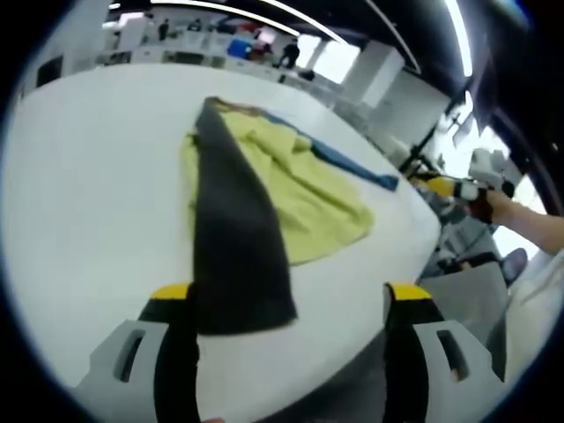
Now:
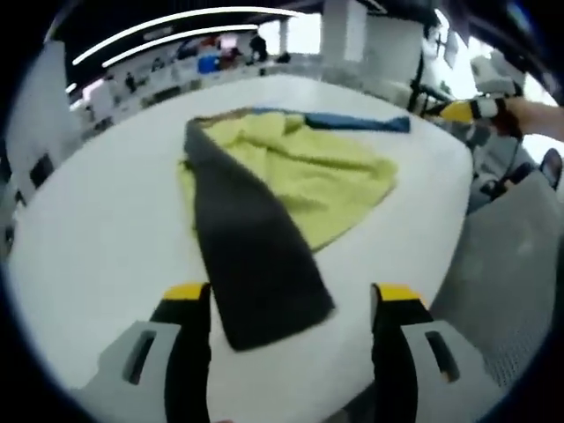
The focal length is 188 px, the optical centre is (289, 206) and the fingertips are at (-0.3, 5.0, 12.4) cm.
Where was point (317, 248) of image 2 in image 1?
[293, 263]
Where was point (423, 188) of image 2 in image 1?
[390, 244]
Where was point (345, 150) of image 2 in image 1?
[337, 187]
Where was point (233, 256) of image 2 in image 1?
[224, 247]
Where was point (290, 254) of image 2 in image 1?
[270, 260]
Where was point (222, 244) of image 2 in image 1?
[216, 234]
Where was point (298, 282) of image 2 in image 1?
[273, 288]
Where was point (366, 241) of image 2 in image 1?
[332, 271]
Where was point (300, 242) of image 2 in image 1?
[282, 254]
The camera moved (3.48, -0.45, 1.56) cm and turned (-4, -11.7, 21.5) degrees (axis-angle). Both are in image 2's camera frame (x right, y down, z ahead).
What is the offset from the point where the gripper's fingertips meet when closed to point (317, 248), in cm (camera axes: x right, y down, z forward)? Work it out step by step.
Match in image 1: (293, 263)
Lens distortion: small
Without the rotation = (293, 263) rotated by (4, 11.7, -21.5) degrees = (350, 238)
Parallax in x = 350 − 317 = 33 px
Pixels from centre = 350 − 289 = 61 px
Depth = (focal length × move right − pixels from centre × move ahead) / parallax = (188 × 3.48 − 61 × 1.56) / 33 = (654.24 − 95.16) / 33 = 559.08 / 33 = 16.9 cm
Right of the camera = (x − centre x) × depth / focal length = (317 − 289) × 16.9 / 188 = 2.5 cm
Down from the camera = (y − centre y) × depth / focal length = (248 − 206) × 16.9 / 188 = 3.8 cm
From the fingertips = (right, down, depth) − fingertips = (2.5, 3.8, 16.9) − (-0.3, 5.0, 12.4) = (2.8, -1.2, 4.5) cm
Between the fingers? no
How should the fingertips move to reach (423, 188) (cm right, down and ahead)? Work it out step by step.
Match in image 1: (390, 244)
Lens distortion: too large to triangulate
Depth by eye ≈ 23.7 cm
Right of the camera ≈ 20.8 cm
Down from the camera ≈ -2.8 cm
From the fingertips = (right, down, depth) − fingertips = (20.8, -2.8, 23.7) − (-0.3, 5.0, 12.4) = (21.1, -7.8, 11.3) cm
Between the fingers? no
